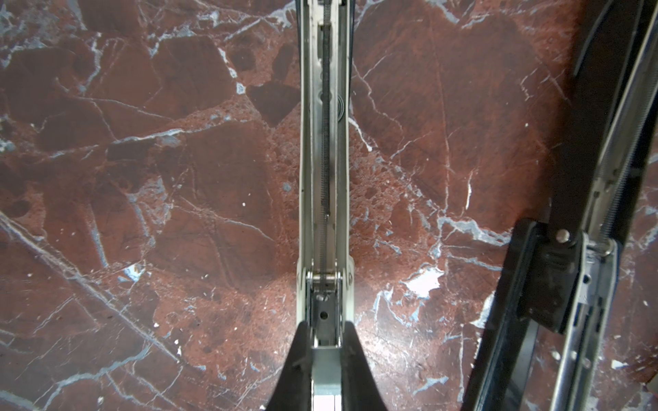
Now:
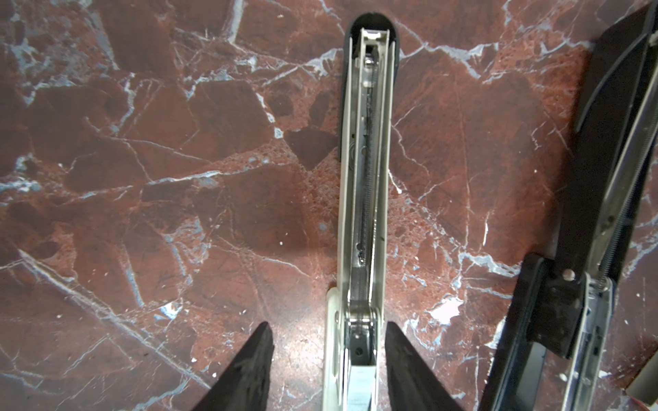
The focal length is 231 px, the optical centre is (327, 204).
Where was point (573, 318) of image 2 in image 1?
[567, 285]
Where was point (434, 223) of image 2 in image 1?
[409, 183]
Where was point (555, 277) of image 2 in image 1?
[549, 242]
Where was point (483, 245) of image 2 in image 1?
[465, 209]
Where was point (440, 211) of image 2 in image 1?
[416, 170]
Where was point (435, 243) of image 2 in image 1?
[410, 205]
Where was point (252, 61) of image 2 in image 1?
[214, 15]
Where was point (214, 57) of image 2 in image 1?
[177, 13]
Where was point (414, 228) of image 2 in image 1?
[387, 189]
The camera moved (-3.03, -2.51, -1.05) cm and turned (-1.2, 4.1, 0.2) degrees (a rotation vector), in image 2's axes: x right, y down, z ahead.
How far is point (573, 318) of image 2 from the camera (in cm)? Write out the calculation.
In image 1: (567, 285)
Lens distortion: small, but non-square pixels can throw off triangulation
Depth by eye ≈ 12.4 cm
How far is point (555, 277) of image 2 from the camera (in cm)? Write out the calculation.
In image 1: (549, 242)
Lens distortion: small
Without the rotation = (549, 242) rotated by (1.2, -4.1, -0.2) degrees = (519, 234)
Shift in y = 234 - 277 = -43 px
Pixels from centre = 234 - 204 = 30 px
Depth = (focal length · move down - pixels from centre · move ahead) / shift = (231 · (-2.51) - 30 · (-1.05)) / (-43) = (-579.81 - (-31.5)) / (-43) = -548.31 / (-43) = 12.8 cm
